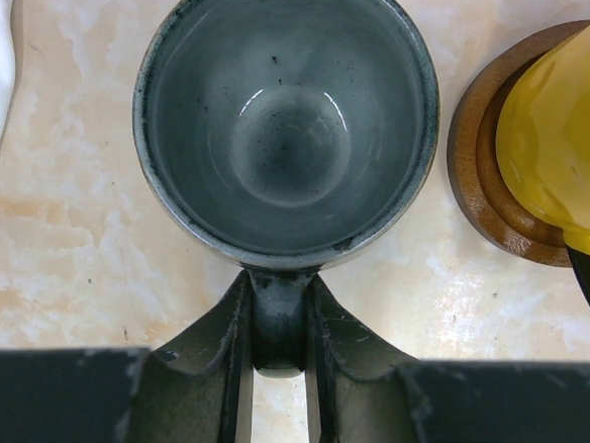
Depth reading at the smooth dark coaster at pixel (476, 191)? In centimeters, please. Round it. Format: JSON
=> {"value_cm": 18}
To grab the smooth dark coaster at pixel (476, 191), do I steer left or right? Format: JSON
=> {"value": "right"}
Left or right: where is the yellow cup at pixel (558, 139) relative to the jaws? Format: JSON
=> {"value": "right"}
Along the approach axis, how far is the grey cup at pixel (283, 118) ahead of the jaws? In centimeters, please. Round it. Format: JSON
=> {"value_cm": 3}
What's the range from the camera to the yellow cup at pixel (558, 139)? In centimeters, please. Round it. Format: JSON
=> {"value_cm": 13}
